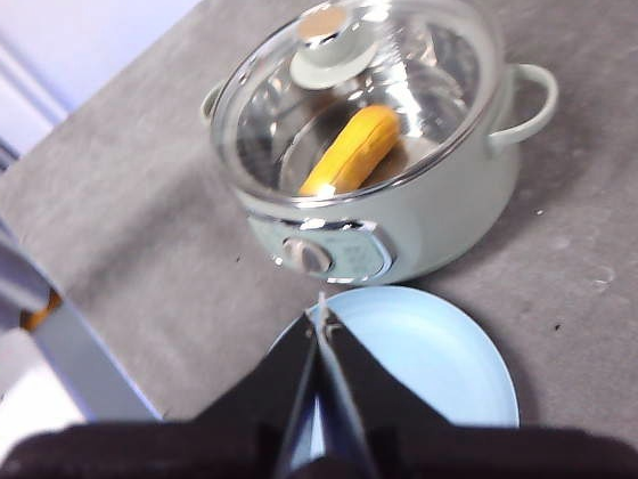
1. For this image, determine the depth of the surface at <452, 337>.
Approximately 39.7 cm.
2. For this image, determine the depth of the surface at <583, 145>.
Approximately 45.9 cm.
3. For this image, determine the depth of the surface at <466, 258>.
Approximately 44.0 cm.
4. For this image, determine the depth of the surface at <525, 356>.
Approximately 38.1 cm.
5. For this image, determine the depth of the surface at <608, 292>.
Approximately 38.4 cm.
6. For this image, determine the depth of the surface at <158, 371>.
Approximately 48.7 cm.
